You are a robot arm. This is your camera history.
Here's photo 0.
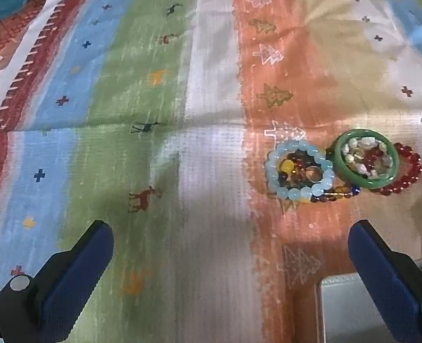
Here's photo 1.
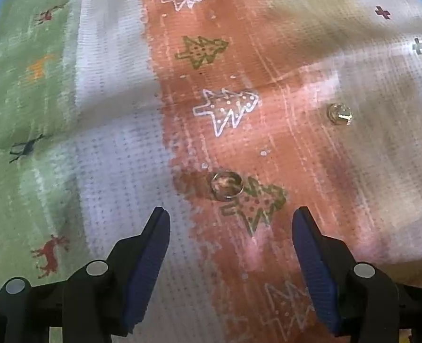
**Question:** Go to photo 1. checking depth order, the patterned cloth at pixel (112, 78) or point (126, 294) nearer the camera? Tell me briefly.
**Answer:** Point (126, 294) is closest.

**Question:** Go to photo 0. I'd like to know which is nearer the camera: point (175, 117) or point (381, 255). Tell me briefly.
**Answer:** Point (381, 255), by the look of it.

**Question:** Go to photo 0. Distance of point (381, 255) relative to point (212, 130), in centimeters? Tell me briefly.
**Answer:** Just about 22.7 cm.

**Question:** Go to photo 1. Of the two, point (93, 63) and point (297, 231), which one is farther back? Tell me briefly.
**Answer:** Point (93, 63) is further away.

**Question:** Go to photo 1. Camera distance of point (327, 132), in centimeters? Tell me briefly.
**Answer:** Roughly 18.8 cm from the viewpoint.

